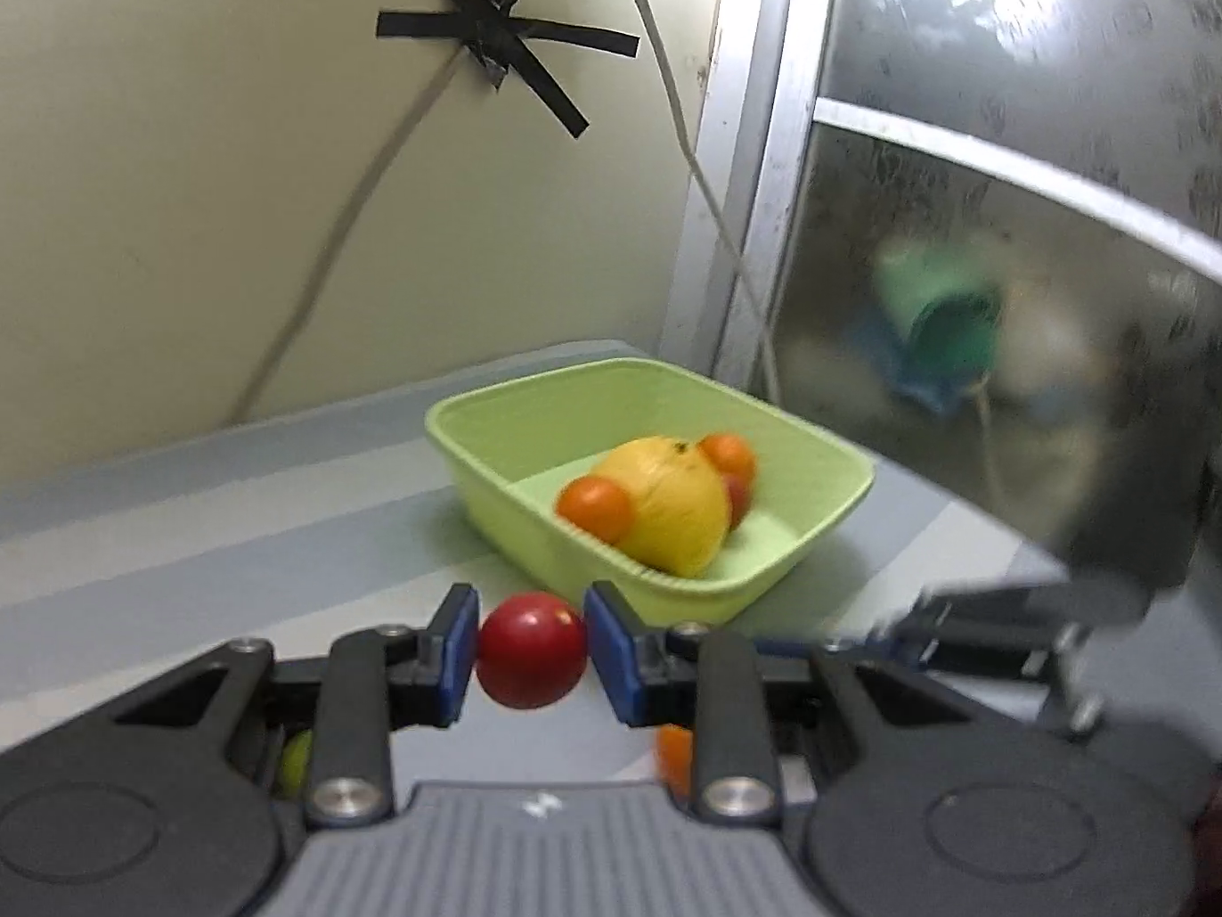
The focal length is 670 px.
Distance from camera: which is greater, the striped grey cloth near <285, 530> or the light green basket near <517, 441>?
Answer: The light green basket is further.
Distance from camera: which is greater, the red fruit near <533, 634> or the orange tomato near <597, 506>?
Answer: The orange tomato is further.
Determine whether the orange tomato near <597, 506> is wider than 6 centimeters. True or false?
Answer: False.
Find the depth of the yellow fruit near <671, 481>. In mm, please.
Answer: About 268 millimeters from the camera.
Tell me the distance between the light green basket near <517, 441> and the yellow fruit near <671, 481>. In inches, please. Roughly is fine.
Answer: Around 4 inches.
